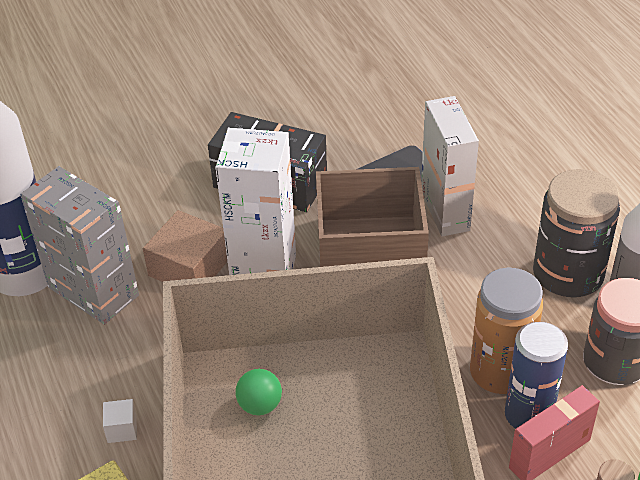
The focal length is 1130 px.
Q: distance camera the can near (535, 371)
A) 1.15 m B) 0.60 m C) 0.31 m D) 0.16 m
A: A
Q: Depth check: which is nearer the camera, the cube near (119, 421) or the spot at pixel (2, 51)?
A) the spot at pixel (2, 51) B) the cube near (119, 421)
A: B
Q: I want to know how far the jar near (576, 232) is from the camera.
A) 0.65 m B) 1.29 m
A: B
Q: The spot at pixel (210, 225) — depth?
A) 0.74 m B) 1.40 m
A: B
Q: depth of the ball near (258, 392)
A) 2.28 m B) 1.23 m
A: B
